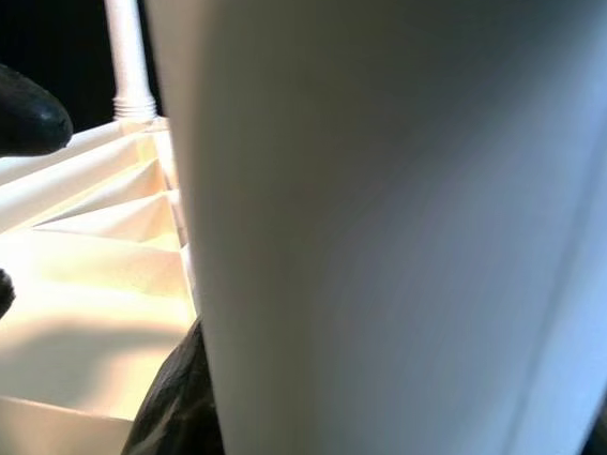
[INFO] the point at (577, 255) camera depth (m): 0.041
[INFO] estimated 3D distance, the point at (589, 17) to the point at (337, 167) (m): 0.023
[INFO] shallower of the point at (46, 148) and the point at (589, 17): point at (589, 17)
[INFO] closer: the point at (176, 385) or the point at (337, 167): point at (337, 167)
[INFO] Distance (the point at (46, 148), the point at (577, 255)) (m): 0.119
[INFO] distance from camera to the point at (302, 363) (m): 0.046
